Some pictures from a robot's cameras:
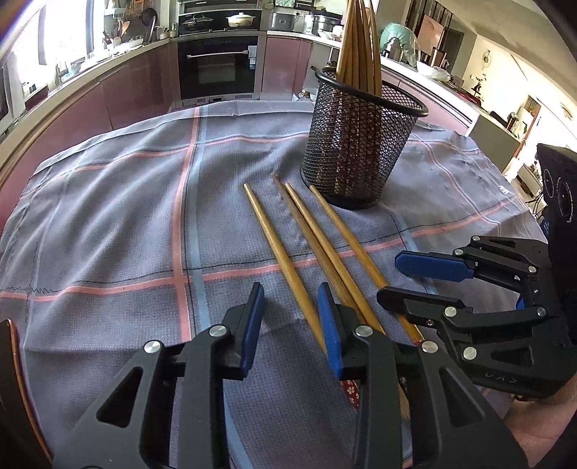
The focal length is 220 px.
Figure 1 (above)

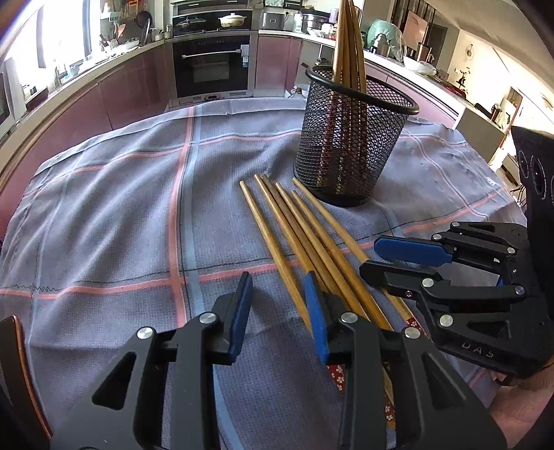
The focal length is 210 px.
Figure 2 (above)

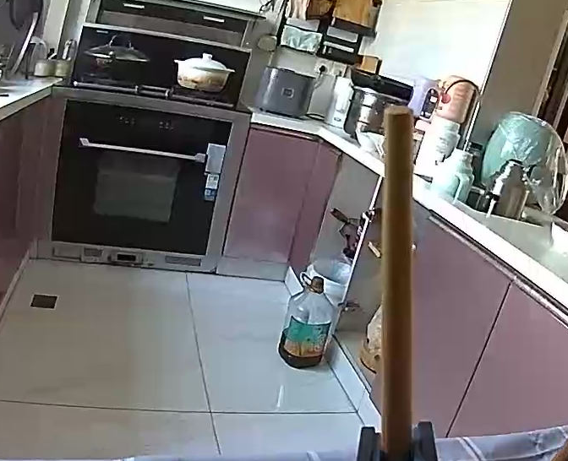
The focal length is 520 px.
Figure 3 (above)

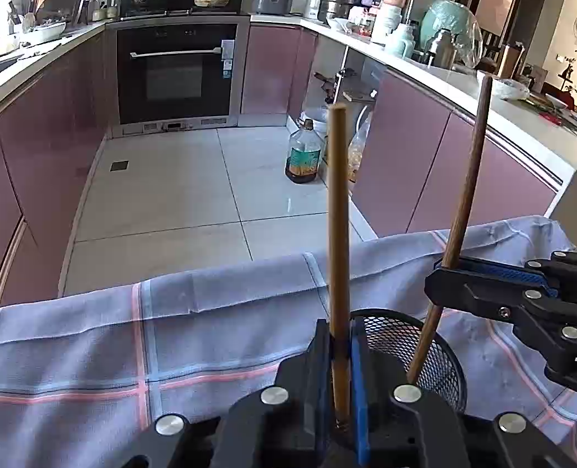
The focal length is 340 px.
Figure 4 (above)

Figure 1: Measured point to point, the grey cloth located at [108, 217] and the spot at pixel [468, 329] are 0.25m apart.
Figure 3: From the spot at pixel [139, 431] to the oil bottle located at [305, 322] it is 0.76m.
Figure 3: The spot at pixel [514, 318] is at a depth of 1.03m.
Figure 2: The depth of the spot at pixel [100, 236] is 0.13m.
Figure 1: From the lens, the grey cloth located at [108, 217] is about 0.14m away.
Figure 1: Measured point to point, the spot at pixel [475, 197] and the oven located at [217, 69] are 2.30m apart.
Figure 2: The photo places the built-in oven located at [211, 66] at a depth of 1.64m.
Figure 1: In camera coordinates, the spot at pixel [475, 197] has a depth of 0.24m.
